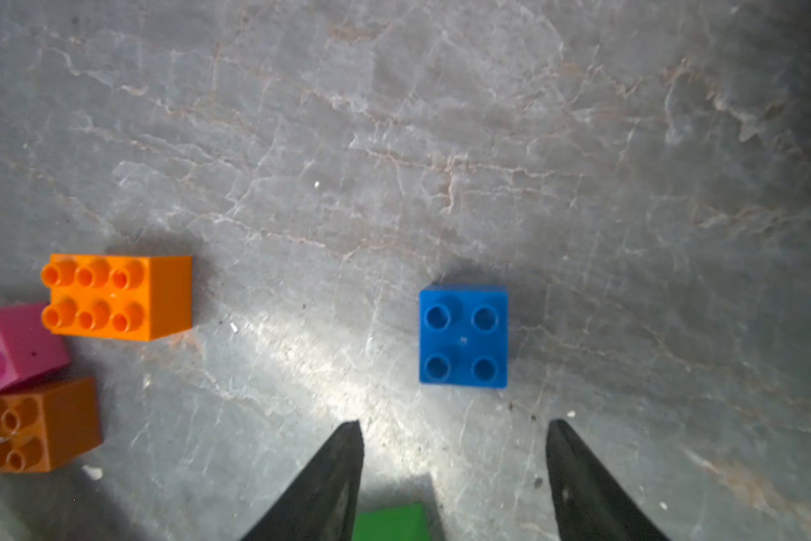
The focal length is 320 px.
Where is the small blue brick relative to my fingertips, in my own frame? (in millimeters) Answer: Right: 3 millimeters, up: 20 millimeters and forward: 30 millimeters.
